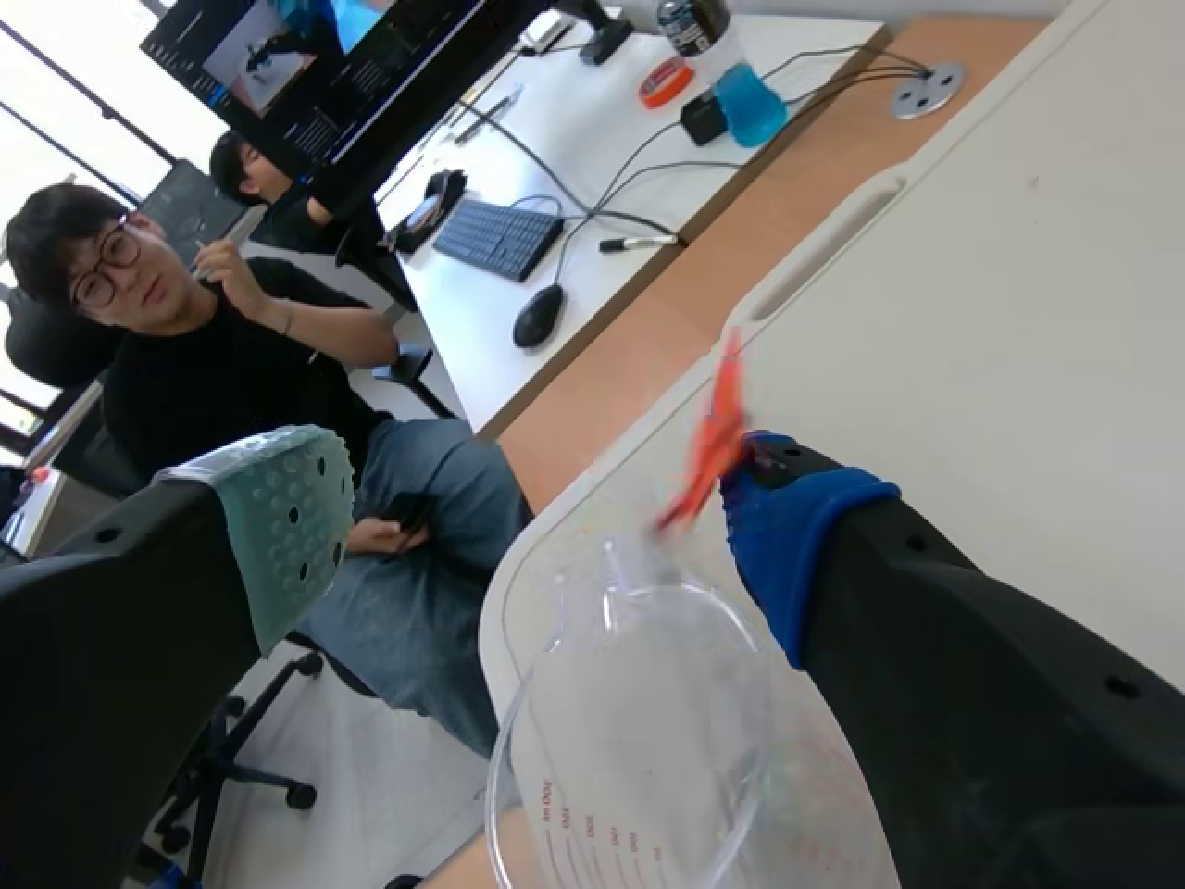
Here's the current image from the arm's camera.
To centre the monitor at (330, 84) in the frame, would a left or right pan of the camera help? left
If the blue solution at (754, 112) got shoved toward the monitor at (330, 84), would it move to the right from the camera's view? no
